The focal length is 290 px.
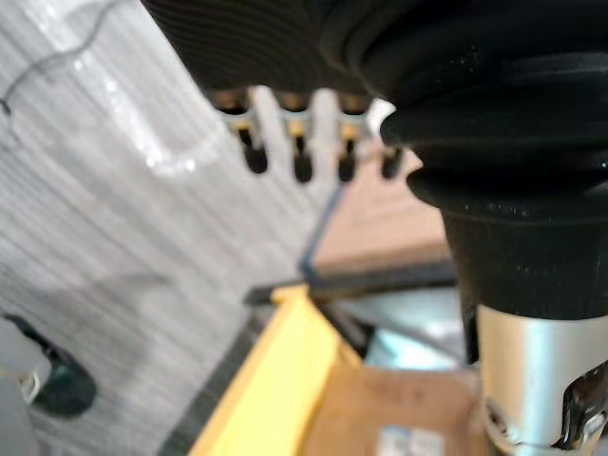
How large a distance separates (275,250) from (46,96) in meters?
0.548

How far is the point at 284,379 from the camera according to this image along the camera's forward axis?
0.486 meters

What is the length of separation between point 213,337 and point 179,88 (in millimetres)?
580

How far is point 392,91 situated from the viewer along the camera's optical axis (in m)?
0.066

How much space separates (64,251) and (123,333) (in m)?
0.170

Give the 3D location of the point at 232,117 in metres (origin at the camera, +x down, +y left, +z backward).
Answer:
(-0.051, 0.035, -0.124)

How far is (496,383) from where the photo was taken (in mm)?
70

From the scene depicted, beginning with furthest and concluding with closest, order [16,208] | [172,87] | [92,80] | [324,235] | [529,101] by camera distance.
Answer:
[324,235] → [172,87] → [92,80] → [16,208] → [529,101]

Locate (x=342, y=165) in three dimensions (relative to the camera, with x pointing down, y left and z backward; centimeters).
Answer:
(-4.1, -1.7, -16.7)

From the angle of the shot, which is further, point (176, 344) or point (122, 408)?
point (176, 344)

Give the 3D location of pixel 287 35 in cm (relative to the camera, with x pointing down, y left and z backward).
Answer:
(-5.2, 0.7, -7.5)

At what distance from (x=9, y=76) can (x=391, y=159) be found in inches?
25.94

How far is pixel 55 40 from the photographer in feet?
1.688

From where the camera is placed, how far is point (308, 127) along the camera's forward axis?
5.71 inches

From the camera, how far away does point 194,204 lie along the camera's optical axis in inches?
25.78

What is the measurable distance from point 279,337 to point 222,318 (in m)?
0.208

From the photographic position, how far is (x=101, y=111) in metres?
0.552

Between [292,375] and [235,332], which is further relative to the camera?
[235,332]

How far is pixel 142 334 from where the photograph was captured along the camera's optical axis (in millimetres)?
531

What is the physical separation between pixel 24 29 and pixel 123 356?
1.932 ft

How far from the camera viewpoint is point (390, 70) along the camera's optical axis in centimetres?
6.3

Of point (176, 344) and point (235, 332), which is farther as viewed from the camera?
point (235, 332)

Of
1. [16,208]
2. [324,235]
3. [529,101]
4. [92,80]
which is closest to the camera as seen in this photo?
[529,101]
